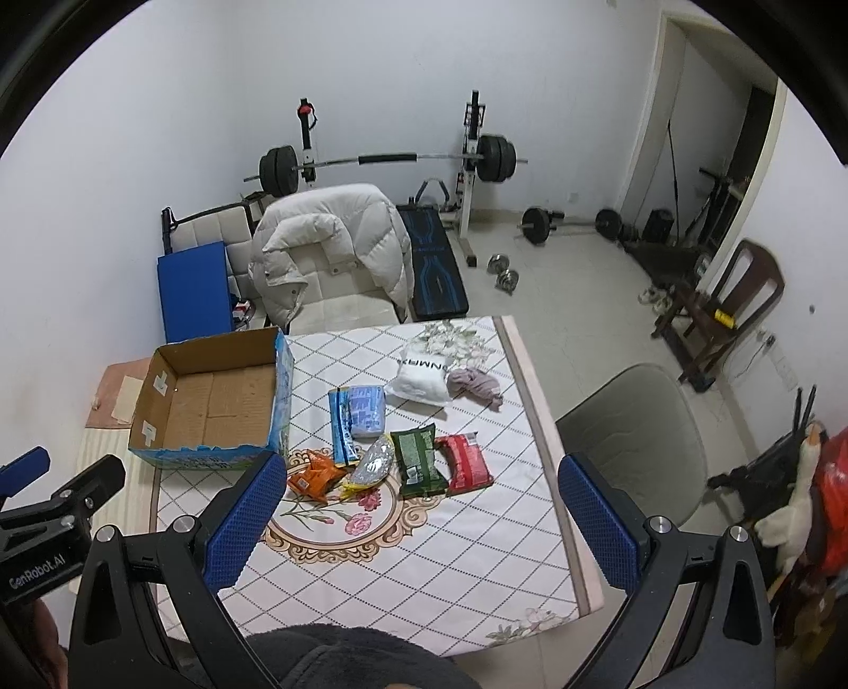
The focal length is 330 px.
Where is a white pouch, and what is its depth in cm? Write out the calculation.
Pixel: (419, 381)
Endpoints: (415, 401), (428, 353)
Span in the image = √((428 − 415)² + (401 − 353)²) = 50 px
True span ≈ 9.7 cm
Distance from the camera = focal length × true span / span in the image = 330 × 9.7 / 50 = 64.0 cm
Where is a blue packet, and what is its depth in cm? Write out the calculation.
Pixel: (366, 400)
Endpoints: (349, 412), (384, 409)
Span in the image = √((384 − 349)² + (412 − 409)²) = 35 px
True span ≈ 6.5 cm
Distance from the camera = focal length × true span / span in the image = 330 × 6.5 / 35 = 61.3 cm
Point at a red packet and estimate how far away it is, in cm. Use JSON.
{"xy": [469, 472], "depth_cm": 51.9}
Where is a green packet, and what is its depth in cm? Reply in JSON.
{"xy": [413, 445], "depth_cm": 54.5}
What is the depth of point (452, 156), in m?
1.680
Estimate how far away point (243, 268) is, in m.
1.127
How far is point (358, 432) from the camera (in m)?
0.567
